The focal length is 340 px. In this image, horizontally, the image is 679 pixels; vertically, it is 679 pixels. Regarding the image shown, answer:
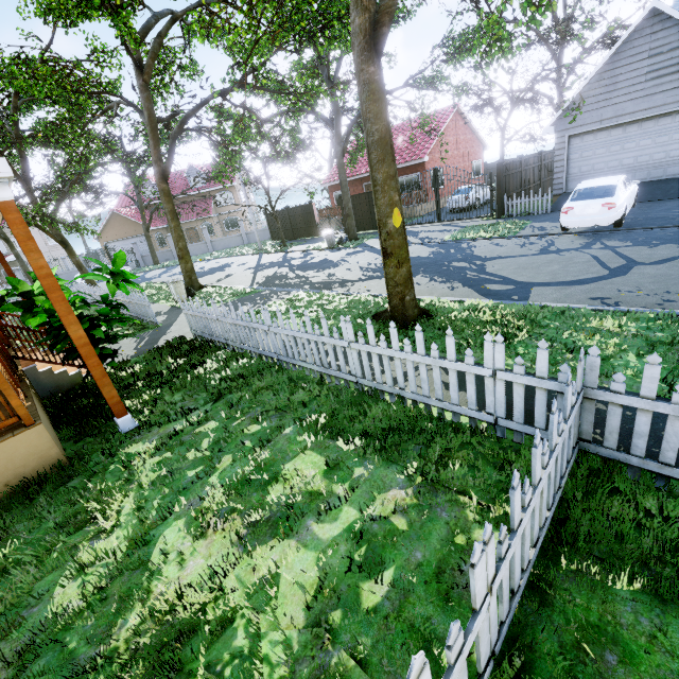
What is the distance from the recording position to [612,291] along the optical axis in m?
6.87

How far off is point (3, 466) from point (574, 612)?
5.92m

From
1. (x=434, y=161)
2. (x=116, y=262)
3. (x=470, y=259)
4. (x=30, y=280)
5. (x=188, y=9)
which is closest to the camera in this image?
(x=116, y=262)

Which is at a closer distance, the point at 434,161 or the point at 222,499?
the point at 222,499

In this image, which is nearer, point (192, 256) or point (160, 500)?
point (160, 500)

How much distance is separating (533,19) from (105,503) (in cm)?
1111

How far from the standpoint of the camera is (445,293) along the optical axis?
886 cm

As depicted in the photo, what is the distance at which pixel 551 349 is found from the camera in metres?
5.19

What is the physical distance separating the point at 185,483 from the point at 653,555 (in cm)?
426

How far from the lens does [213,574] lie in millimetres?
2711

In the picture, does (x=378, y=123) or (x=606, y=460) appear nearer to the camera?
(x=606, y=460)

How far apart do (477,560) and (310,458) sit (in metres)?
2.54

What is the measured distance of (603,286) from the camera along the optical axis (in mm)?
7152

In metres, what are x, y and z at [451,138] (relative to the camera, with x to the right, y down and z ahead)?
(8.61, -15.47, 26.12)

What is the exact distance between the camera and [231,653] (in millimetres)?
2289

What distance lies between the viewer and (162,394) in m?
6.22

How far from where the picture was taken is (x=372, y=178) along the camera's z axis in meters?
6.18

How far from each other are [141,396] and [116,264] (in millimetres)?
2755

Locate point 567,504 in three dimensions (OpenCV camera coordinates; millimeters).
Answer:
(1808, 1311, 2697)

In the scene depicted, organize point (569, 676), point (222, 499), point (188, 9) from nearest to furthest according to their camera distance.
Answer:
point (569, 676), point (222, 499), point (188, 9)

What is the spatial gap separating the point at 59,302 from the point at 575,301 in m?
8.75

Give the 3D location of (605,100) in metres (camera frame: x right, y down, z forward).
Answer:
(11.15, -10.04, 14.24)

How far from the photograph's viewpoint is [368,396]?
16.2 ft
